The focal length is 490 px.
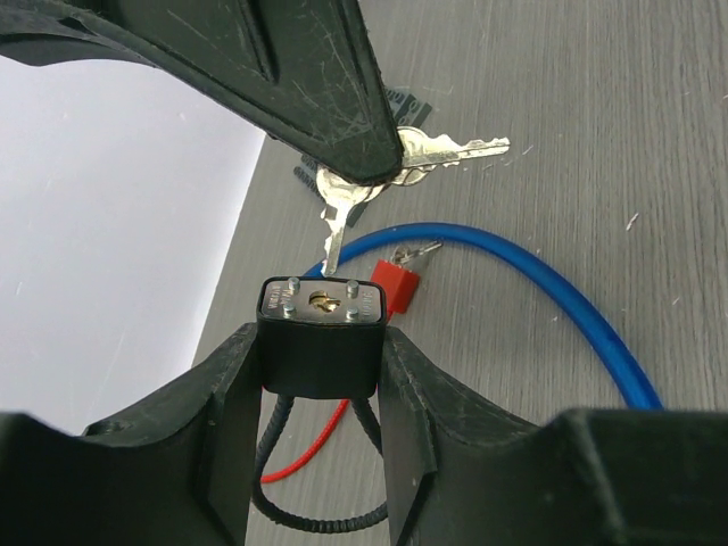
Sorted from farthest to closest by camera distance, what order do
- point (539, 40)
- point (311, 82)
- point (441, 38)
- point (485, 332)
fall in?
point (441, 38), point (539, 40), point (485, 332), point (311, 82)

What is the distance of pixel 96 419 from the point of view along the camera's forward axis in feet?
1.85

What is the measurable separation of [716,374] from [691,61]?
0.17m

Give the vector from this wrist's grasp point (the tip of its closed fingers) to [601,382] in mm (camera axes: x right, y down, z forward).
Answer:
(124, 32, 87)

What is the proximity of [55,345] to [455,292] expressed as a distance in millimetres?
482

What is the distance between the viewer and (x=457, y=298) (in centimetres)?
32.5

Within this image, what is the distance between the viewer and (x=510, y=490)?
4.9 centimetres

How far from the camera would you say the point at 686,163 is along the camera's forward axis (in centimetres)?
24.8

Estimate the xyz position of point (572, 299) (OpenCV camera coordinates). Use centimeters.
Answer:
(10.4, 1.3, 25.4)

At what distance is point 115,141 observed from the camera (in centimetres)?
63.2

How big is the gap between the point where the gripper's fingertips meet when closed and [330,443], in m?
0.24

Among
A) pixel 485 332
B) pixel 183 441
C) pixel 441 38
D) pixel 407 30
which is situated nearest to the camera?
pixel 183 441

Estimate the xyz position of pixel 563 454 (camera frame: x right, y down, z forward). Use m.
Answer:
(0.015, 0.014, 0.039)

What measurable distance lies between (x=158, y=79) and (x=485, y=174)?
21.61 inches

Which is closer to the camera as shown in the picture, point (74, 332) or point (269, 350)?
point (269, 350)

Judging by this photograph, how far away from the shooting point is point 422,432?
0.245 feet

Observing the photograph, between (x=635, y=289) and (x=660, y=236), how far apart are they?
0.093 ft

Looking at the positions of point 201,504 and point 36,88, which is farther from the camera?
point 36,88

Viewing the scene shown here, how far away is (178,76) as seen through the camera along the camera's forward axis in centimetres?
11.1

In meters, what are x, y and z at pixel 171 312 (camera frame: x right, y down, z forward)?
(-0.261, 0.053, 0.645)

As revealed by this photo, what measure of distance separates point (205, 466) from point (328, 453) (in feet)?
1.00

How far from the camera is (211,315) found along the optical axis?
24.95 inches

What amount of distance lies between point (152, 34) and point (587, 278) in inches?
9.08

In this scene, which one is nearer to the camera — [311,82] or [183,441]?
[183,441]

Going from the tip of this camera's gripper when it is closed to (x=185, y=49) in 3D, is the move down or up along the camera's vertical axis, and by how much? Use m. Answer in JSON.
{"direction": "up", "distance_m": 0.072}

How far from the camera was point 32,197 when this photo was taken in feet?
1.83

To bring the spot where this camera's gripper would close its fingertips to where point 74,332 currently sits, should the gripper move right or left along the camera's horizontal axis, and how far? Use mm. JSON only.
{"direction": "left", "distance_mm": 334}
